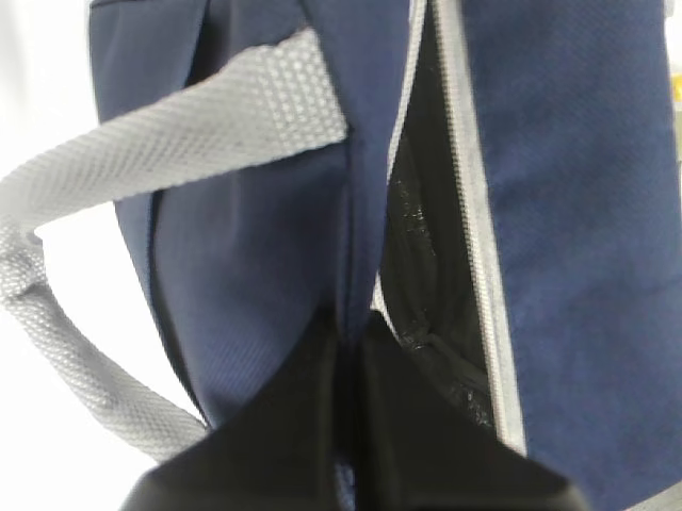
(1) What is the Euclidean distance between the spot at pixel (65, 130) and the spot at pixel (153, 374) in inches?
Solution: Roughly 6 inches
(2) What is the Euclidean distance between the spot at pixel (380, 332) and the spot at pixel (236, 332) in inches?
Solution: Roughly 2 inches
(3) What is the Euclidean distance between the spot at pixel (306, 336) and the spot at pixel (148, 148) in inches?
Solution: Roughly 2 inches
